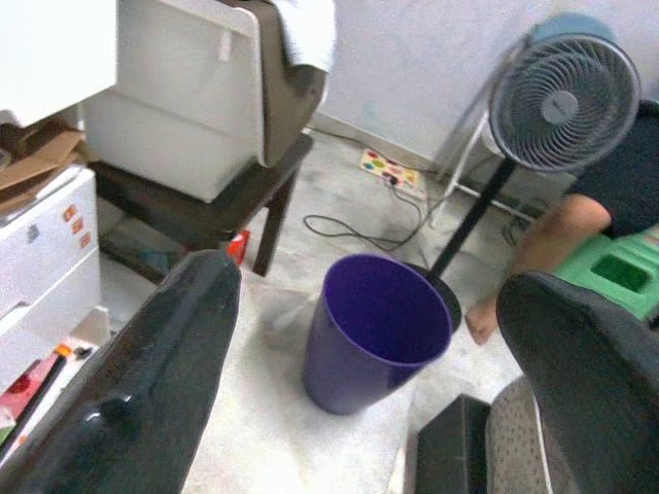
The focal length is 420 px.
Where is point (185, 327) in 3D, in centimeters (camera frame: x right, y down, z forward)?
(-2.3, 1.3, 6.8)

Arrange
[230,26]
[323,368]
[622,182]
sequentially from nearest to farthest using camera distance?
[230,26] → [323,368] → [622,182]

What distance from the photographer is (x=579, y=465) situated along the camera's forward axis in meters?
0.072

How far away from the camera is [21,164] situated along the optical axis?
0.469 meters

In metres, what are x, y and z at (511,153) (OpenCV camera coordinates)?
(0.382, -0.194, 0.872)

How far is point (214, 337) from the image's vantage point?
0.269 feet

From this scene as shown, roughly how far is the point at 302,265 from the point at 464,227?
48.1cm

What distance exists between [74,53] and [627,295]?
4.690ft

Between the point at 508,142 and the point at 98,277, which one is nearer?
the point at 98,277

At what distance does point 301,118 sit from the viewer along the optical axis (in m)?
0.658

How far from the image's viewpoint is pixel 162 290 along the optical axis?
0.075m

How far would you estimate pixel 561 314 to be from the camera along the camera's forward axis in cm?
7.9

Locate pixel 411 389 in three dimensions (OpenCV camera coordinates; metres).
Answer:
(0.209, 0.365, 1.062)

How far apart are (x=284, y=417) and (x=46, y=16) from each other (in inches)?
31.42

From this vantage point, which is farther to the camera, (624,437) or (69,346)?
(69,346)

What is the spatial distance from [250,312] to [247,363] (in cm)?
14.9

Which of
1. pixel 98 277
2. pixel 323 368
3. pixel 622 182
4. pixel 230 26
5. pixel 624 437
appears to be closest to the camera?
pixel 624 437

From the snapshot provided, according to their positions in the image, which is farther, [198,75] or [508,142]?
[508,142]

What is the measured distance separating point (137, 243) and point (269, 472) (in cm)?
55.4

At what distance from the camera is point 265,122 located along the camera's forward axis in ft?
1.729

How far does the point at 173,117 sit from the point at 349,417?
0.734 metres

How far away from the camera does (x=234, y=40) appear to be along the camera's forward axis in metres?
0.468

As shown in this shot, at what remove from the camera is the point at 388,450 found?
928 mm
